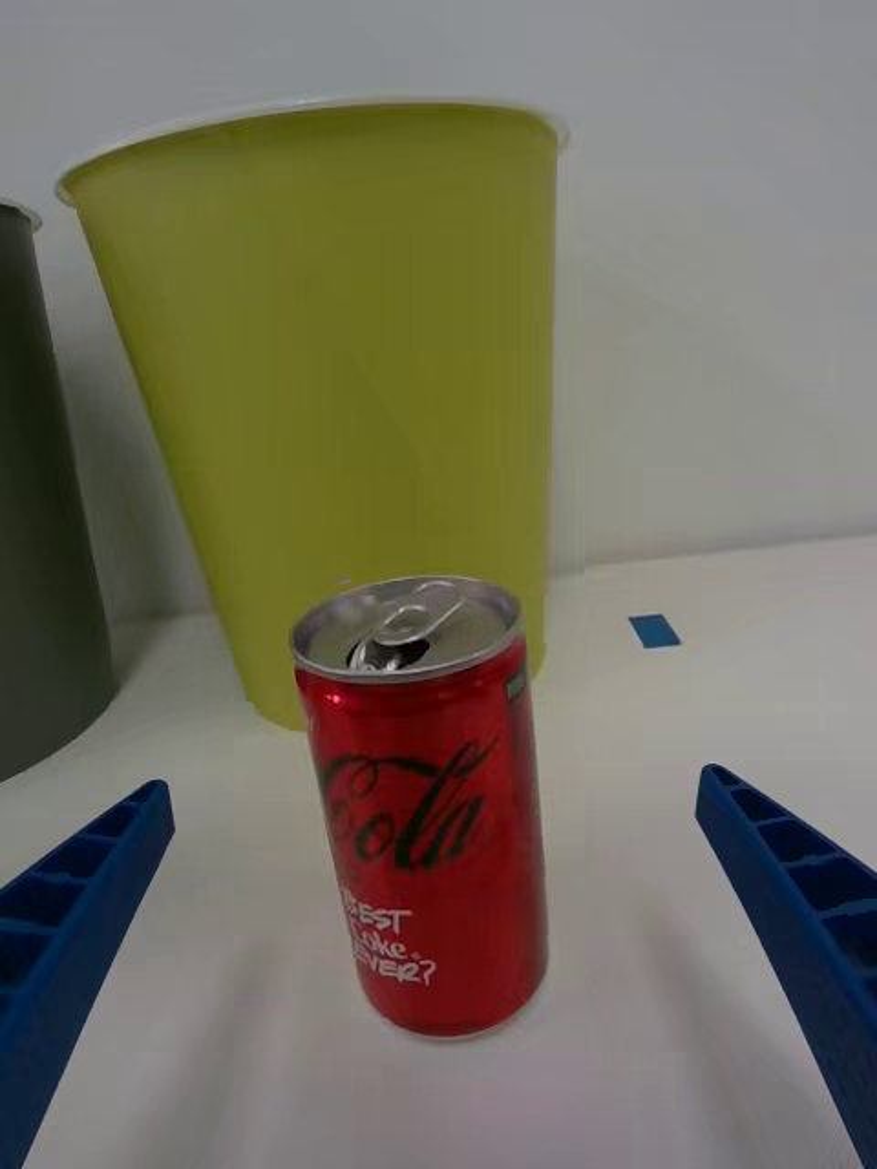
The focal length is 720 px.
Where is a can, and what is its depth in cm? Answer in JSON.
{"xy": [421, 724], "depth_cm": 13.9}
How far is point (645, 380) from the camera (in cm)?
43.3
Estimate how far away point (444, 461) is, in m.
0.270
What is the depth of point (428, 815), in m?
0.146
